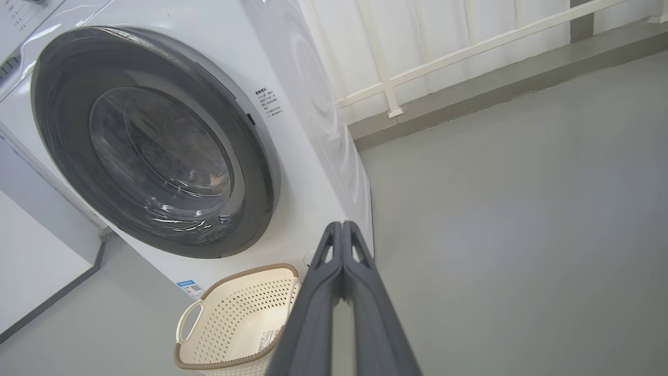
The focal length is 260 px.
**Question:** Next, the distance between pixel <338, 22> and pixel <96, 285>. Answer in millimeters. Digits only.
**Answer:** 1643

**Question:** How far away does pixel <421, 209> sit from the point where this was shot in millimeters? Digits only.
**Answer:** 735

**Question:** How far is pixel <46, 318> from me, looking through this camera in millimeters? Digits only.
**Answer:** 1148

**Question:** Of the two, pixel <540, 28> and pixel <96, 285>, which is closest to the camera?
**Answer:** pixel <540, 28>

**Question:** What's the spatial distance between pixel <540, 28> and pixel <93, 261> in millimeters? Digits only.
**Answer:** 2380

